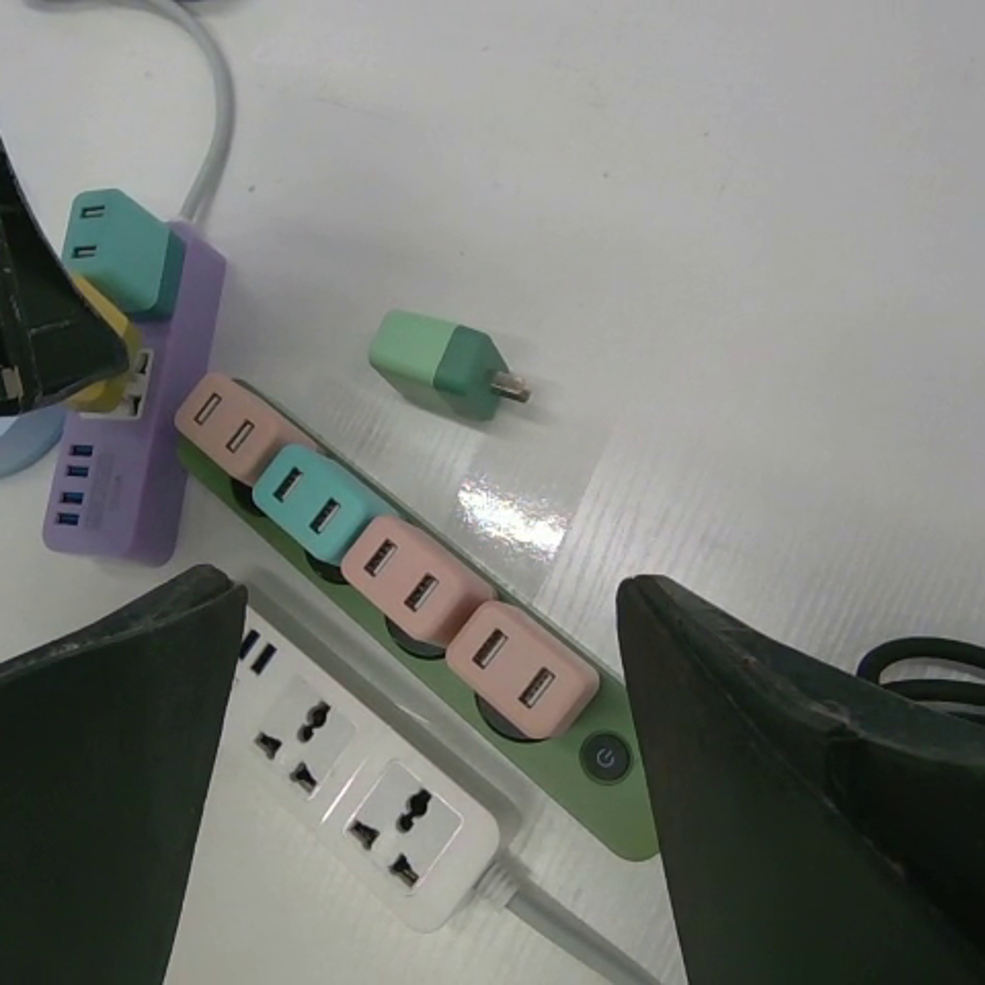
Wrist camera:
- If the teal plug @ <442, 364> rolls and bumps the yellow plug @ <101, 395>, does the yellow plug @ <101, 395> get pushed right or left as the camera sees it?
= left
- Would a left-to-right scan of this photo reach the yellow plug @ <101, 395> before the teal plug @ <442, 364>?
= yes
